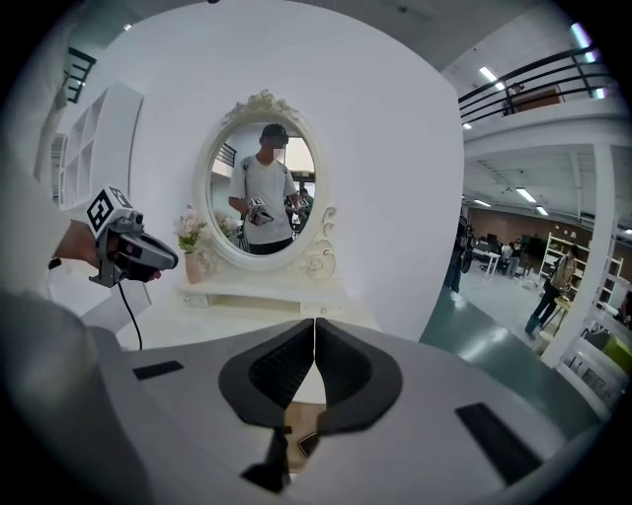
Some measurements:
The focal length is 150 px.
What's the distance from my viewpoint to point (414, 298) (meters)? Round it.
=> 0.74 m from the camera.
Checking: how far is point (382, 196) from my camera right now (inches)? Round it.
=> Approximately 22 in.
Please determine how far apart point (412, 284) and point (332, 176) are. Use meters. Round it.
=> Looks like 0.67 m.
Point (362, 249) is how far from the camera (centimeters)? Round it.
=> About 61 cm from the camera.
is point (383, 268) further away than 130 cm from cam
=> no
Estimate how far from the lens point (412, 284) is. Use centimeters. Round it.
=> It's about 71 cm away.
